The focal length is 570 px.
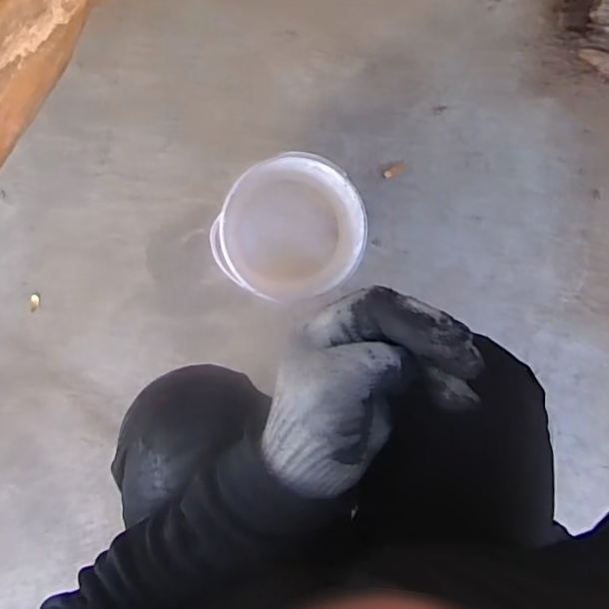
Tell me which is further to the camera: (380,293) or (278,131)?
(278,131)

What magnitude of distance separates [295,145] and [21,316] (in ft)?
1.40

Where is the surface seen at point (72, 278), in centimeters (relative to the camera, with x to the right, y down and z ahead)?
(-30.8, -3.5, 75.5)

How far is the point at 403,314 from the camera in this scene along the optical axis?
327 mm

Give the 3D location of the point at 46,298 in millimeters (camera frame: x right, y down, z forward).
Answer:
(-343, -9, 757)

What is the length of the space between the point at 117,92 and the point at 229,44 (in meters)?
0.16

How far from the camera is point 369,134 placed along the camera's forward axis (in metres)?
0.76

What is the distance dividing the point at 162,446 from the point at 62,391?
0.43 meters

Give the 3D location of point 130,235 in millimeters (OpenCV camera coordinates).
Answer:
(-230, -92, 753)

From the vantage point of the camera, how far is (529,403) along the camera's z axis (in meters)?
0.48

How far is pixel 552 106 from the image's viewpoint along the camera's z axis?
30.94 inches

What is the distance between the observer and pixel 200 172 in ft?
2.46

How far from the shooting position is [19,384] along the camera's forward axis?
768 mm

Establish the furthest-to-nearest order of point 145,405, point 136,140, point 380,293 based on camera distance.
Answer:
point 136,140
point 145,405
point 380,293

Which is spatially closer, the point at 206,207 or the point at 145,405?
the point at 145,405

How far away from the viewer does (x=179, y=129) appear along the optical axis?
2.445 ft

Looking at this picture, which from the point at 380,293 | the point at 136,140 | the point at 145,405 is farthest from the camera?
the point at 136,140

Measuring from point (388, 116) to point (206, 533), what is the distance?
1.942 feet

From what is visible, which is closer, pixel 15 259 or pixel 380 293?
pixel 380 293

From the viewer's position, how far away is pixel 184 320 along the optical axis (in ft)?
2.57

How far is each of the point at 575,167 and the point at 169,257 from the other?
57.9 centimetres

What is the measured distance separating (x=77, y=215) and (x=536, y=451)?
610mm

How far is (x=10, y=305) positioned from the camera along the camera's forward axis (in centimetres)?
75.4
